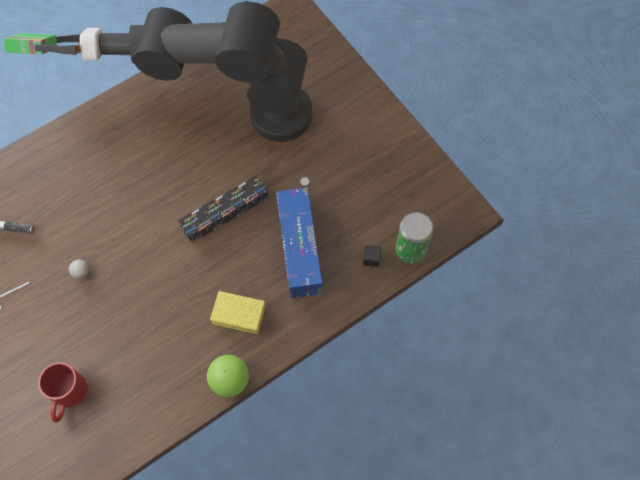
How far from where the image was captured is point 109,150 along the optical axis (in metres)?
1.76

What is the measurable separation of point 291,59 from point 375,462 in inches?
46.02

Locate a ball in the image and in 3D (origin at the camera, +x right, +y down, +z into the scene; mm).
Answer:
(78, 269), at (-495, 60, 1605)

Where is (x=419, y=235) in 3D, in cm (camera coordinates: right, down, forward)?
(19.5, -0.9, 153.7)

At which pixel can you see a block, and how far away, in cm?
(372,256), 161.5 cm

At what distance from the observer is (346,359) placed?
2.30 meters

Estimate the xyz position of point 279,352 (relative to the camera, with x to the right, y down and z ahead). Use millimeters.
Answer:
(-81, 226, 1572)

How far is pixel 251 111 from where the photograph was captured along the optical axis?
1.75 metres

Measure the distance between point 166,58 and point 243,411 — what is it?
1058 mm

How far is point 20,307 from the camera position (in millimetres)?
1614

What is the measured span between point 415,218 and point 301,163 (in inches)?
12.75

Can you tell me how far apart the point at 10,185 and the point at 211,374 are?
65.0cm

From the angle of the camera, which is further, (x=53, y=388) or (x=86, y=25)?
(x=86, y=25)

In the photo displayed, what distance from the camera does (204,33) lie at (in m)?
1.58

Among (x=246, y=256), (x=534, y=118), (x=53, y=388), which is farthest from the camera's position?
(x=534, y=118)

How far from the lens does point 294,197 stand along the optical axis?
1.63 m

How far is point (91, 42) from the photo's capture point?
165.7 cm

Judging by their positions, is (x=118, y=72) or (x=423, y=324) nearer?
(x=423, y=324)

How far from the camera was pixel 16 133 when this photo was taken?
2612mm
